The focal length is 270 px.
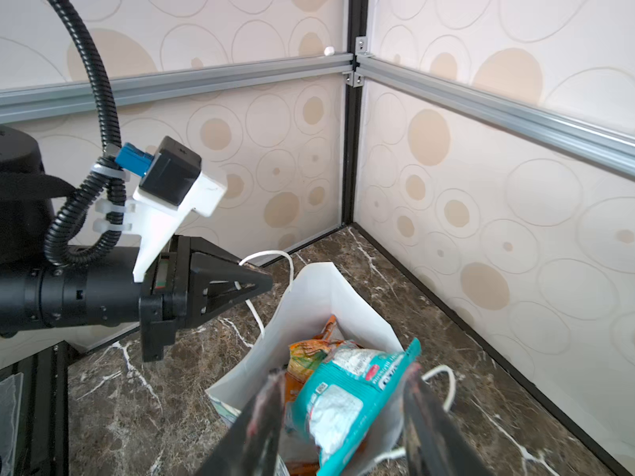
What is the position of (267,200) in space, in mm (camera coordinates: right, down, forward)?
(-123, -89, 689)

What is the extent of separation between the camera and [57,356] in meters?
0.580

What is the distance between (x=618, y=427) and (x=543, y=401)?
0.332 ft

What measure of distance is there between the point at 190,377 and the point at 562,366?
701 millimetres

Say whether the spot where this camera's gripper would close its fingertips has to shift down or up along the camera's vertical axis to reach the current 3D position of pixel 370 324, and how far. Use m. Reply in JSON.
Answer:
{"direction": "down", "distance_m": 0.052}

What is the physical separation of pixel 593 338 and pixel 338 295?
1.401ft

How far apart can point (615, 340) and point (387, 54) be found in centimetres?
60.9

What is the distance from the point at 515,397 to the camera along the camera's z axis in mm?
478

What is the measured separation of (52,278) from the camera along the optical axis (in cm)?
19.4

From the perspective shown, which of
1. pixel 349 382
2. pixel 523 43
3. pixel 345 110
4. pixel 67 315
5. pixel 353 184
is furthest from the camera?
pixel 353 184

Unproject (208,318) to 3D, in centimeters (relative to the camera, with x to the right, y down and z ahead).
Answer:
(-9.9, 6.9, 25.6)

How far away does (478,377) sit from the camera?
0.505 m

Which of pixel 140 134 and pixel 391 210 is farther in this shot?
pixel 391 210

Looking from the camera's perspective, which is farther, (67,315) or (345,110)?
(345,110)

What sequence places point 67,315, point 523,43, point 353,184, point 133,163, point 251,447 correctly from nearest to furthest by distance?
point 251,447, point 133,163, point 67,315, point 523,43, point 353,184

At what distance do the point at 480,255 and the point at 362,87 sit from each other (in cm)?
44.2

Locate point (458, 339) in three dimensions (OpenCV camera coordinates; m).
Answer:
(0.314, 0.209, 0.562)

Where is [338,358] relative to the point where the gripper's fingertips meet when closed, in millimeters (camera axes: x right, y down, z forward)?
(17, 81, 214)

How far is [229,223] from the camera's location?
66.4cm

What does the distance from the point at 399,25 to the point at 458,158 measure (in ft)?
0.841

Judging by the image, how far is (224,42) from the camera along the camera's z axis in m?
0.461

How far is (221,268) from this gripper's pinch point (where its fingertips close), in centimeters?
16.8

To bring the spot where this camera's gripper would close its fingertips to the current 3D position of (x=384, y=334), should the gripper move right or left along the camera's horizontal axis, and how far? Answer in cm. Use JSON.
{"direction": "right", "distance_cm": 7.2}

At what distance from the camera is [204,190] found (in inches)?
7.47

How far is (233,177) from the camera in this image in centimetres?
60.5

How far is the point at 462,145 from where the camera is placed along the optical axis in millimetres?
467

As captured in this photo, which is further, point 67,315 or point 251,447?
point 67,315
